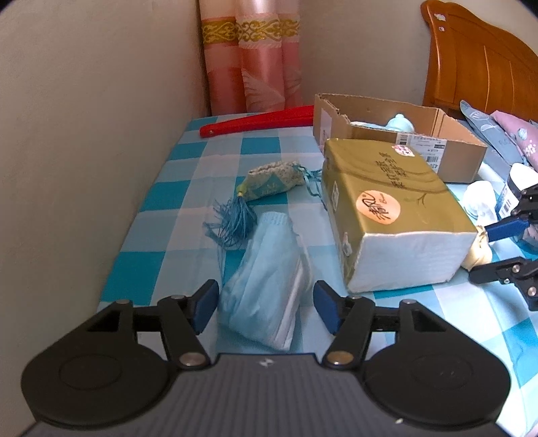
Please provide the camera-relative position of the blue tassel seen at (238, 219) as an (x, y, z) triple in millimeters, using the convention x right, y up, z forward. -23, 6, 206
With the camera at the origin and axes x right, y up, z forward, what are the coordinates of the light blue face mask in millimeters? -4, -42, 132
